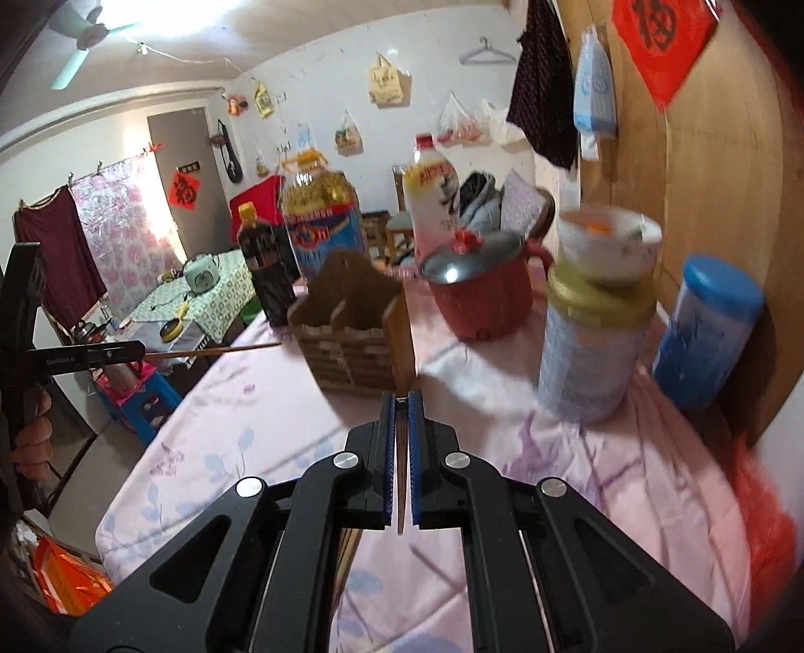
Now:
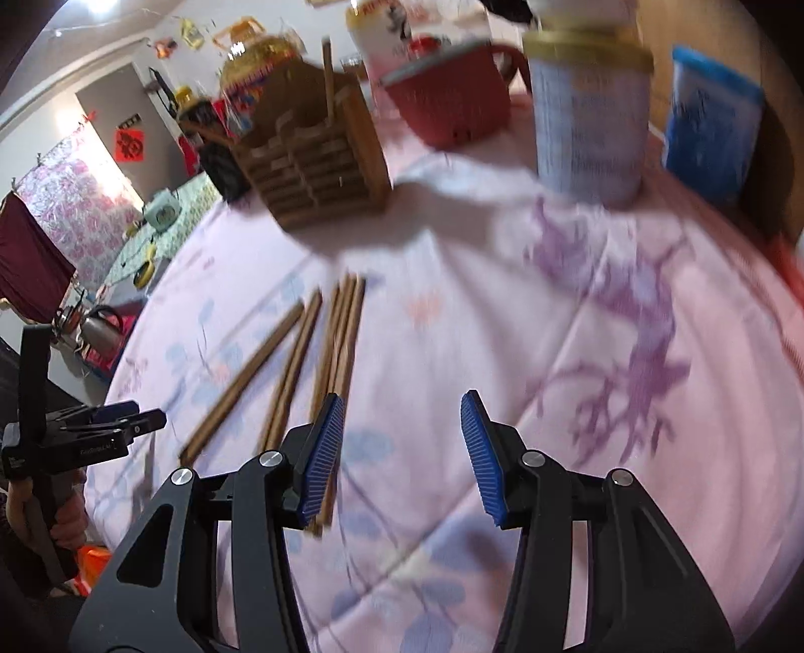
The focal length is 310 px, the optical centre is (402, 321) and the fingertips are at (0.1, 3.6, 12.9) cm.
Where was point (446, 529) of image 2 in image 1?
[406, 638]
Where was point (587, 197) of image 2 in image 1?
[570, 417]
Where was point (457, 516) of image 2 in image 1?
[415, 631]
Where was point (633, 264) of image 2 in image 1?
[585, 484]
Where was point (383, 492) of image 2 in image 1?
[370, 611]
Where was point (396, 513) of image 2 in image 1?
[376, 624]
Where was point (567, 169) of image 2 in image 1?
[557, 397]
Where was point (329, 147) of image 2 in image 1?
[372, 350]
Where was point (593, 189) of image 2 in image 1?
[576, 413]
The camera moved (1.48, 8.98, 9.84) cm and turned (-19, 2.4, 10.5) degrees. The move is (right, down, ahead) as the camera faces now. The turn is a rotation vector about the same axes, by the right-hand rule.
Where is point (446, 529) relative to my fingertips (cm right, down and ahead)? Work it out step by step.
In image 1: (406, 638)
Lens distortion: too large to triangulate
Depth ≈ 14.2 cm
Right of the camera ≈ 2.4 cm
Down from the camera ≈ 11.5 cm
Offset = (right, down, depth) - fingertips = (2.4, 11.5, 14.2) - (0.1, 3.6, 12.9) = (2.3, 7.9, 1.3) cm
Is that point where the fingertips would close? no
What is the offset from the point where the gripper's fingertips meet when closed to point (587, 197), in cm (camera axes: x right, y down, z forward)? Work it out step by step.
In image 1: (570, 417)
Lens distortion: too large to triangulate
Depth ≈ 24.7 cm
Right of the camera ≈ 18.1 cm
Down from the camera ≈ -12.2 cm
Offset = (right, down, depth) - fingertips = (18.1, -12.2, 24.7) - (0.1, 3.6, 12.9) = (18.0, -15.8, 11.8) cm
Is that point where the fingertips would close? no
